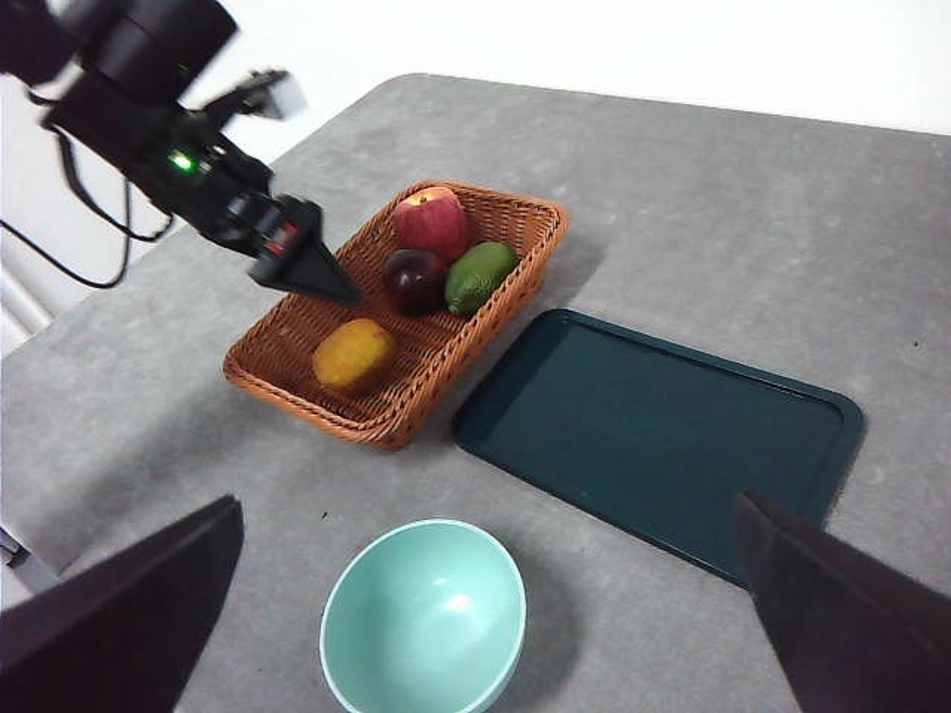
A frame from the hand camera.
Centering the tool tip on the flat dark teal tray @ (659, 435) calls for a sideways translation of 12.5 centimetres right.
Only counting the approach direction, the flat dark teal tray is forward of the fingertip plane by 32.9 centimetres.
